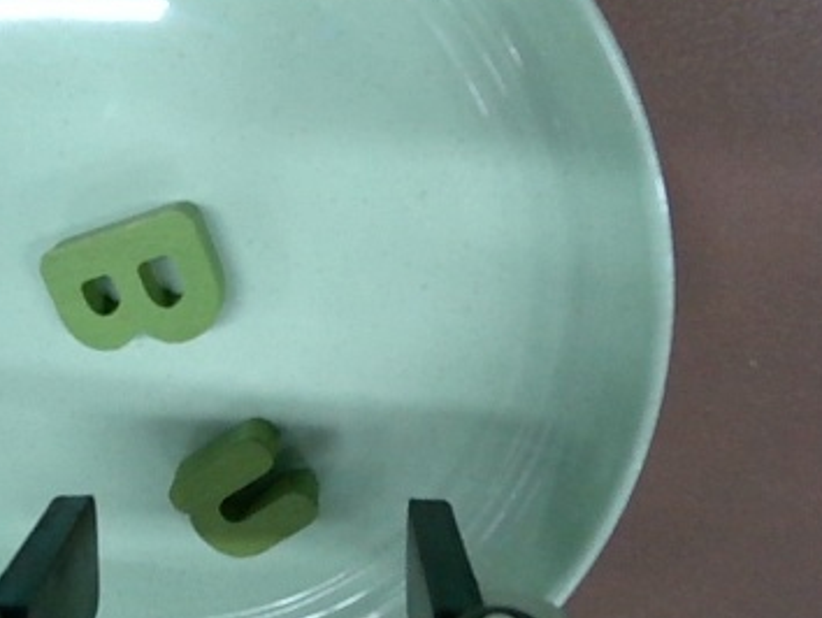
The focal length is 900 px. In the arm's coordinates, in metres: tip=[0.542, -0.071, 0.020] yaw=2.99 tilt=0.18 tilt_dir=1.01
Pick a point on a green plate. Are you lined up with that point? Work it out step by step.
Green plate: at (530, 19)
Going straight down, the gripper lands at: (258, 525)
Gap right in the image ≈ 0.048 m
Gap up in the image ≈ 0.098 m
Image right, in the arm's axes = (cos(yaw), sin(yaw)) = (cos(2.99), sin(2.99)) = (-0.989, 0.151)
Image up, in the arm's axes = (-sin(yaw), cos(yaw)) = (-0.151, -0.989)
Move = gap right × image right + gap up × image up = 0.048 × (-0.989, 0.151) + 0.098 × (-0.151, -0.989) = (-0.062, -0.090) m
Target = tip + move = (0.542, -0.071) + (-0.062, -0.090) = (0.480, -0.161) m
Distance to move = √((-0.062)² + (-0.090)²) = 0.109 m
Lined up (within 0.02 m)? 0.109 ≥ 0.02, so no
